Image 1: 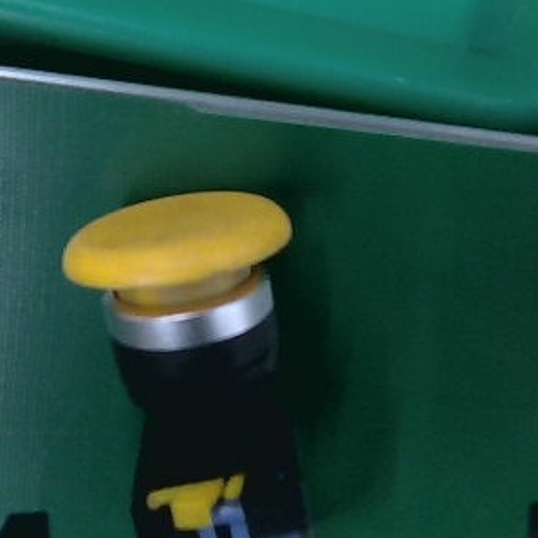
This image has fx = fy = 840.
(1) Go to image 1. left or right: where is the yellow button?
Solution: left
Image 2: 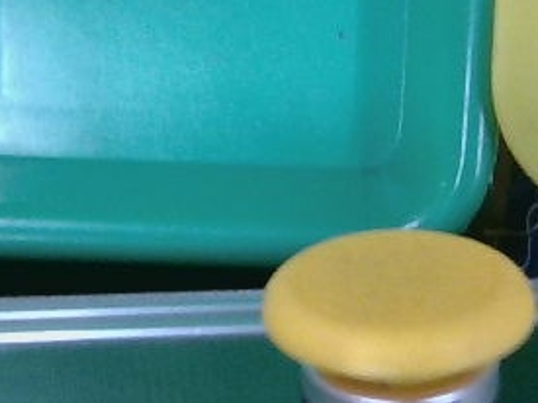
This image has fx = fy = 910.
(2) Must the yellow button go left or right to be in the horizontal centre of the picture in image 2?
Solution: left
